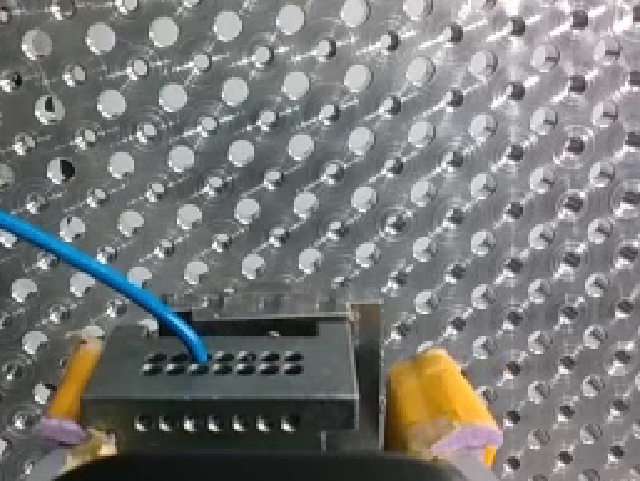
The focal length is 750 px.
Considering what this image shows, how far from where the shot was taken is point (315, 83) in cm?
24.5

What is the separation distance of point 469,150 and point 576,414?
11.1 cm

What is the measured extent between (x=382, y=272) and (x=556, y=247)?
61 millimetres

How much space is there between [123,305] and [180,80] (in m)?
0.080

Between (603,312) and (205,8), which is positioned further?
(603,312)

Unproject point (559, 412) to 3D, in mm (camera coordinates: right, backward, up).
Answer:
(89, -290, -65)

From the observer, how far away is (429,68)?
0.248 metres

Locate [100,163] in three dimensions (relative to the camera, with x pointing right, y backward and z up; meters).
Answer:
(-0.072, -0.244, 0.026)

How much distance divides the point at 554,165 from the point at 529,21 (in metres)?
0.048

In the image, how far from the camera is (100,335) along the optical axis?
0.260 metres

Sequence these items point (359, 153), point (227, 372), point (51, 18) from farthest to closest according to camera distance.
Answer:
point (359, 153), point (51, 18), point (227, 372)

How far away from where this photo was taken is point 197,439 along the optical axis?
117mm

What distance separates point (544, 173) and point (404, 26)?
6.9cm

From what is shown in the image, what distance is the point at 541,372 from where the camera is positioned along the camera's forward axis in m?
0.284

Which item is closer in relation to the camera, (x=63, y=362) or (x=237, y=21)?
(x=237, y=21)

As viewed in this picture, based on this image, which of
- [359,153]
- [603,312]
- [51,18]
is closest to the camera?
[51,18]

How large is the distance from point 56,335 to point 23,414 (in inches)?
1.36

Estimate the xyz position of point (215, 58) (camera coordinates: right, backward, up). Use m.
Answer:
(-0.033, -0.239, 0.058)

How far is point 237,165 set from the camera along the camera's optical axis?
24.9 centimetres

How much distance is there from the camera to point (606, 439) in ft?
0.969

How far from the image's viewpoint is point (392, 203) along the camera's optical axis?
259mm

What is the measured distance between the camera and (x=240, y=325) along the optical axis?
132 millimetres
